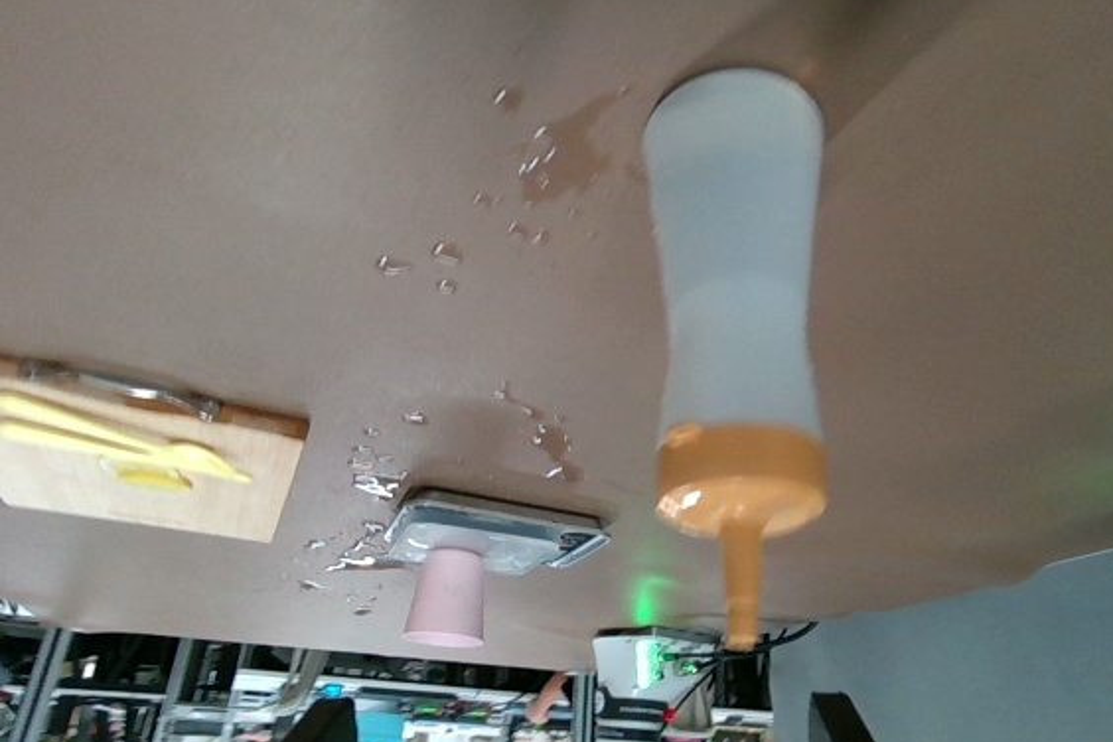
In this image, the depth of the translucent bottle is roughly 270 mm.
The span of the pink cup from edge to edge is 63 mm.
The longest side of the pink cup is approximately 90 mm.
The depth of the cutting board is 671 mm.
